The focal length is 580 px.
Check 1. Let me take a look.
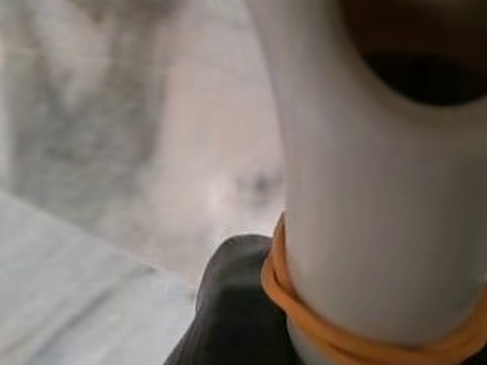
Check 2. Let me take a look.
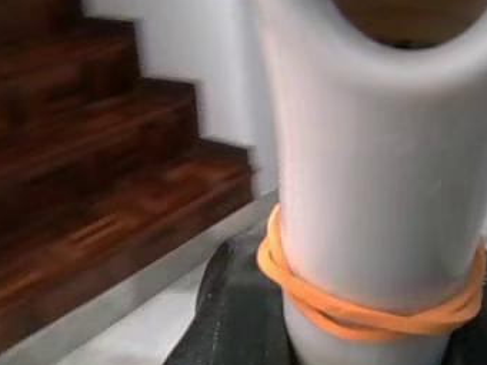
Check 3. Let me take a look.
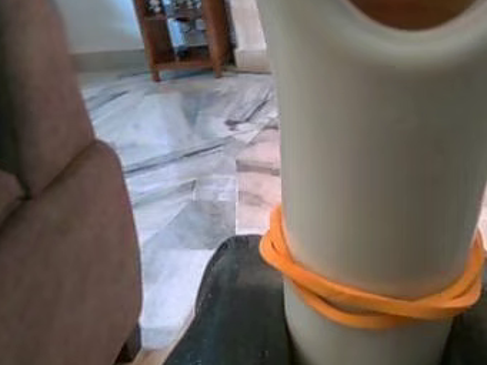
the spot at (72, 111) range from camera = 98.2 cm
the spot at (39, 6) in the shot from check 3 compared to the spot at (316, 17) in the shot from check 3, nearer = the spot at (316, 17) in the shot from check 3
